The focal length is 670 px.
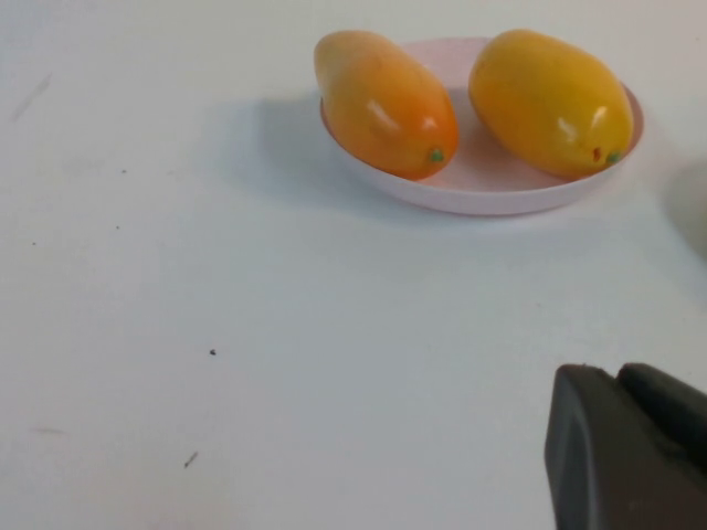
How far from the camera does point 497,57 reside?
0.371 meters

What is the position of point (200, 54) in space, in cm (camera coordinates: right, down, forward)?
(-11.0, -16.7, 50.0)

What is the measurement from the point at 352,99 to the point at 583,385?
0.263m

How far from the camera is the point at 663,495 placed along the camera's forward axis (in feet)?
0.232

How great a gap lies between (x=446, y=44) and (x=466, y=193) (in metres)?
0.177

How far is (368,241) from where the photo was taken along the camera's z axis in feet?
1.102

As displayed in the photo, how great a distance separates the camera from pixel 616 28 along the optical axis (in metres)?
0.528

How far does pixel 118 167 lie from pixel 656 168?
12.04 inches

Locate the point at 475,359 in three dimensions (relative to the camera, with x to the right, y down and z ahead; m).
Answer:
(0.052, 0.033, 0.278)

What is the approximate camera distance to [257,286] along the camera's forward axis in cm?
31.2

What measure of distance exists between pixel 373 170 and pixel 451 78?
0.485ft

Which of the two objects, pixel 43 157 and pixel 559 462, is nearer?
pixel 559 462

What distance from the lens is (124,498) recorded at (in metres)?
0.233

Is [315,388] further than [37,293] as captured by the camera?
No

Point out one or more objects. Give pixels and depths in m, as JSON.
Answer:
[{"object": "yellower mango", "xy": [550, 103], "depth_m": 0.338}, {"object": "redder mango", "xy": [387, 105], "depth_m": 0.330}, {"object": "pink plate", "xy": [485, 183], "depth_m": 0.367}]

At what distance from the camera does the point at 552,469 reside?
11.0 cm

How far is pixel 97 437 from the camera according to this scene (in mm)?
252

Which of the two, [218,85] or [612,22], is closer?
[218,85]
